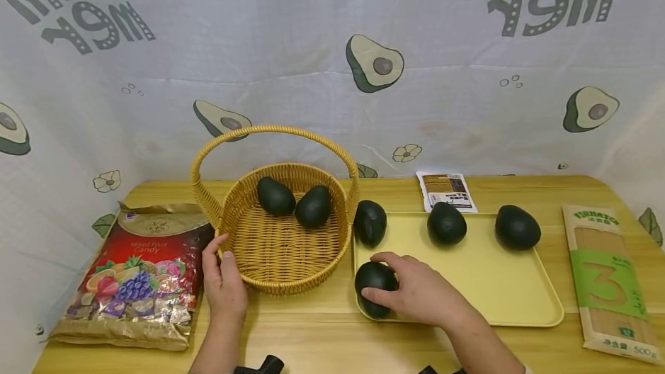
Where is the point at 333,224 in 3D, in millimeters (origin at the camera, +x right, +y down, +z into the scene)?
(1, 79, 626)

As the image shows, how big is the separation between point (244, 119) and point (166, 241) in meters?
0.270

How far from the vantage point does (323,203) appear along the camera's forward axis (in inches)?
24.09

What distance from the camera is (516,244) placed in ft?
1.865

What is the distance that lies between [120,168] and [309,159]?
37.5 cm

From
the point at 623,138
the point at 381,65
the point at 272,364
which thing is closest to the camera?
the point at 272,364

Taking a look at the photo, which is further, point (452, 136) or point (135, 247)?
point (452, 136)

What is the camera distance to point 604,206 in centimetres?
62.8

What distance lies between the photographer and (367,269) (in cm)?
51.5

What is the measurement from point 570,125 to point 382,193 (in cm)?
34.7

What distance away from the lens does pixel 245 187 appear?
62.9 centimetres

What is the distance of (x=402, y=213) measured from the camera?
2.095 feet

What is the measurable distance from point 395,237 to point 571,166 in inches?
15.54

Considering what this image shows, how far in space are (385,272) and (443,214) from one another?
0.511 ft

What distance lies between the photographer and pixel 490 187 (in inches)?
26.80

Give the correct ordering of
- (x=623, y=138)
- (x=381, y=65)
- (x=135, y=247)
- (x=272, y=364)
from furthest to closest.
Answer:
1. (x=623, y=138)
2. (x=135, y=247)
3. (x=381, y=65)
4. (x=272, y=364)

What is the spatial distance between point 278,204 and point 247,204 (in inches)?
3.09

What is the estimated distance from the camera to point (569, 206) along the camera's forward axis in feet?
2.088

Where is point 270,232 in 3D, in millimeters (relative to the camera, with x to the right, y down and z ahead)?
(-117, 94, 615)

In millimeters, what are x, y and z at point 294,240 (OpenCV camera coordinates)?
(-71, 110, 604)

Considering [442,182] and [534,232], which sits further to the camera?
[442,182]

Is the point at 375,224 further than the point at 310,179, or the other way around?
the point at 310,179

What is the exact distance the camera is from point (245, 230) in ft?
2.018
